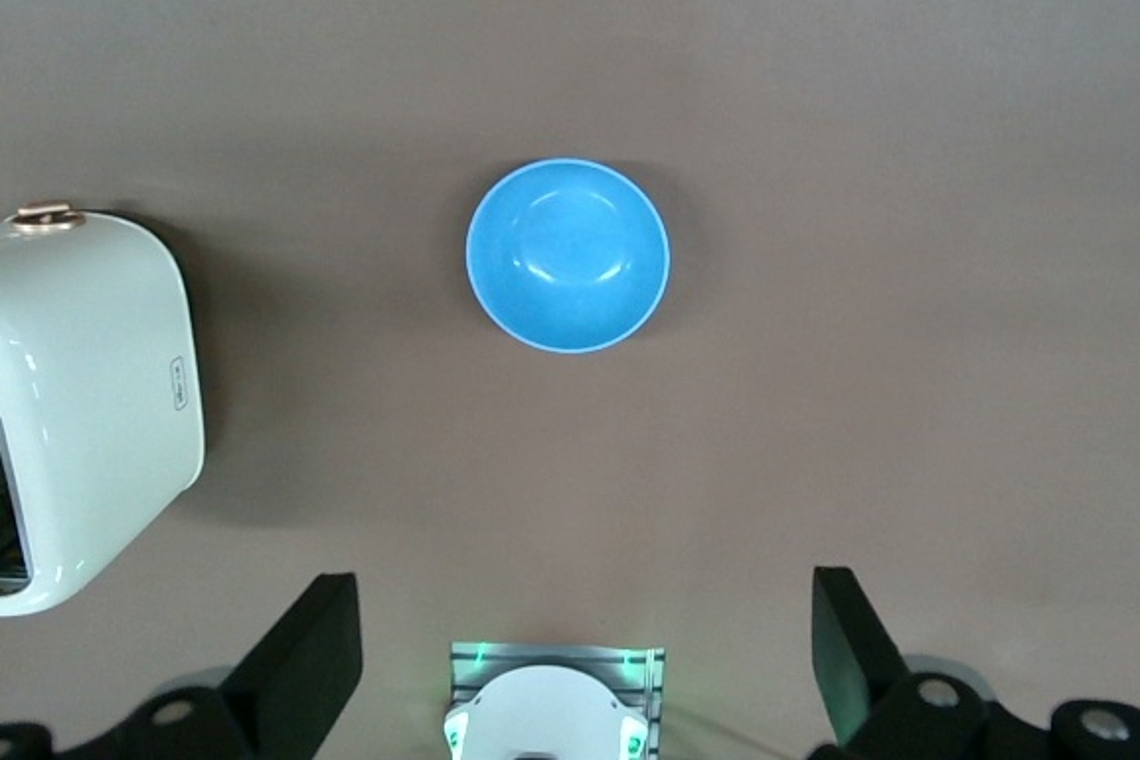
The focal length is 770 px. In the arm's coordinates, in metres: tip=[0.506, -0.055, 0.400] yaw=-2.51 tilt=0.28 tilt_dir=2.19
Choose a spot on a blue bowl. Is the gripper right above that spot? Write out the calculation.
Blue bowl: at (568, 257)
Going straight down, the gripper lands at: (623, 188)
Offset right in the picture ~ -0.041 m
Offset up in the picture ~ -0.052 m
Picture right, in the arm's axes = (cos(yaw), sin(yaw)) = (cos(-2.51), sin(-2.51)) = (-0.807, -0.590)
Picture up, in the arm's axes = (-sin(yaw), cos(yaw)) = (0.590, -0.807)
Move = offset right * picture right + offset up * picture up = -0.041 * (-0.807, -0.590) + (-0.052) * (0.590, -0.807) = (0.002, 0.066) m
Target = tip + move = (0.506, -0.055) + (0.002, 0.066) = (0.508, 0.011) m
Distance to move = sqrt(0.002**2 + 0.066**2) = 0.066 m
Lined up (within 0.02 m)? 0.066 >= 0.02, so no
